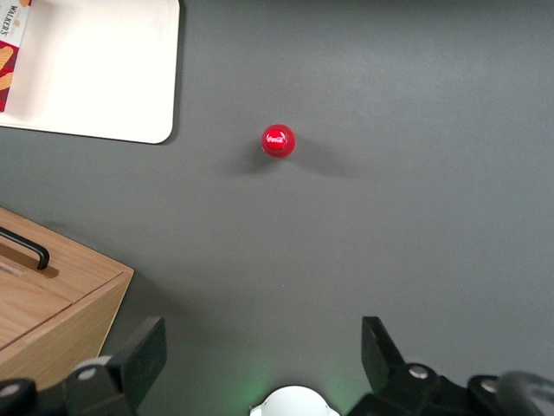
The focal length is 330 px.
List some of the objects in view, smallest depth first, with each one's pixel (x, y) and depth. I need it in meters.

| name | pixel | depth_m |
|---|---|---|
| red bottle | [279, 140] | 0.458 |
| wooden box | [58, 316] | 0.467 |
| white tray | [101, 68] | 0.584 |

